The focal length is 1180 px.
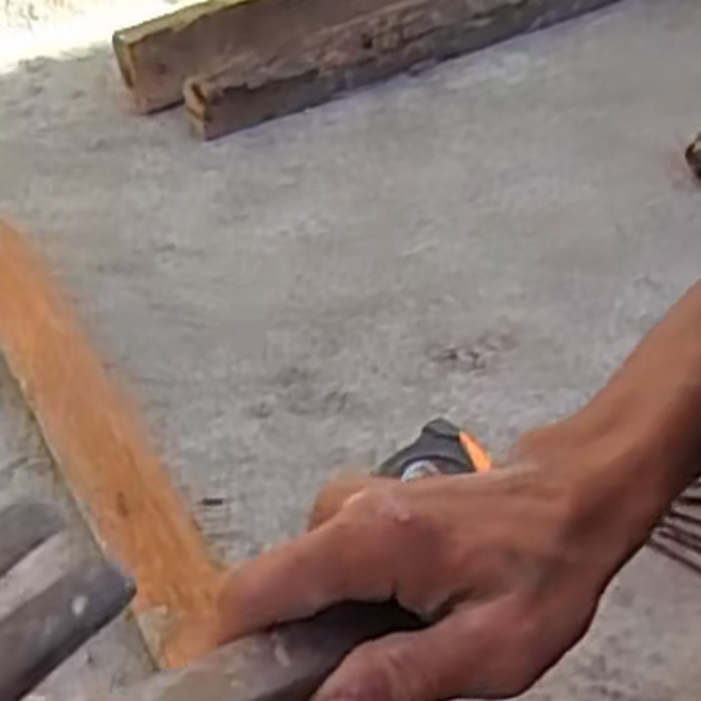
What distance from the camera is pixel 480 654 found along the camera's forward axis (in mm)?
311

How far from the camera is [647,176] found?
0.992 metres

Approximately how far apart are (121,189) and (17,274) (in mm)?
160

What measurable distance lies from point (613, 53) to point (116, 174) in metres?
0.496

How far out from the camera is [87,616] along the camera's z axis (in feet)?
0.622

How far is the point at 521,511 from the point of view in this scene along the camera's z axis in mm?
349

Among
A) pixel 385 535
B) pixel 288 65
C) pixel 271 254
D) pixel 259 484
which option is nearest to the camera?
pixel 385 535

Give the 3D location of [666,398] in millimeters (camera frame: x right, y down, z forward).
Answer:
(103, 16, 388)

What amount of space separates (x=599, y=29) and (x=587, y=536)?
926 millimetres

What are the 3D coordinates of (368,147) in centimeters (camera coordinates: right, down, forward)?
(1.5, -17.7, 103.6)

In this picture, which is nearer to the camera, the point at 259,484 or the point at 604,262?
the point at 259,484

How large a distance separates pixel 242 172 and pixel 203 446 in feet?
1.033

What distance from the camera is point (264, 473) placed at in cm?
76.8

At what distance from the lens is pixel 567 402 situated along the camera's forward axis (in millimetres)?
812

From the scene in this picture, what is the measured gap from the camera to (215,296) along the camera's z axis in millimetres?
908

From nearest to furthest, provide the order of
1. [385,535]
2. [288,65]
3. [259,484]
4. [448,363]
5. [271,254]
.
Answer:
[385,535]
[259,484]
[448,363]
[271,254]
[288,65]

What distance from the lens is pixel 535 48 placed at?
115.2cm

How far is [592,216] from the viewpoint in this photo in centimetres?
95.8

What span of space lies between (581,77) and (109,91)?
0.441 m

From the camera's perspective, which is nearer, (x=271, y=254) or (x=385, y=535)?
(x=385, y=535)

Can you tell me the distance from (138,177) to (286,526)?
39.4cm

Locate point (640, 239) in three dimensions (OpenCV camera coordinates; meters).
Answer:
(0.228, -0.088, 0.939)

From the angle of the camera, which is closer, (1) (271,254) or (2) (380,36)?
(1) (271,254)
